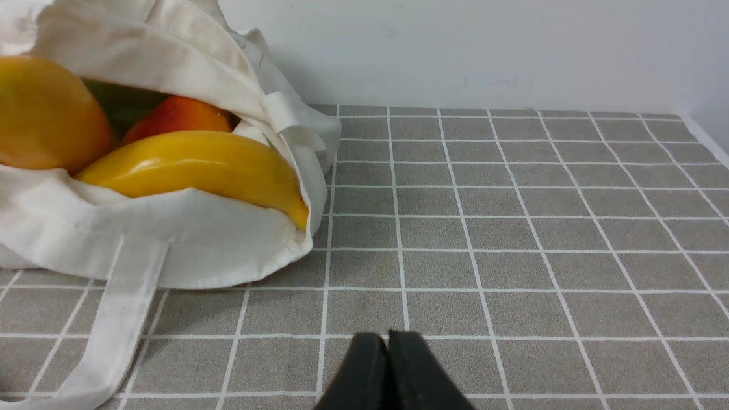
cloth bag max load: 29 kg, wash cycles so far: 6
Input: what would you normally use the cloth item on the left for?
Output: It's a fabric bag, normally used for carrying things like groceries.
Input: How far from the spot at (353, 35) is the bag near (154, 238) (cm)? Leave out the unit.
Output: 30.5
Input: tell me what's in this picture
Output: An off-white fabric bag holding yellow, orange-red and green produce-like items sits at the left of a gray gridded surface, with a pale wall behind and dark gripper tips at the bottom edge.
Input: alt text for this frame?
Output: A cream cloth bag of colorful produce lies open on a gray surface with a white grid.
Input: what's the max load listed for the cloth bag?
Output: The cloth bag's max load is listed as 29 kg.
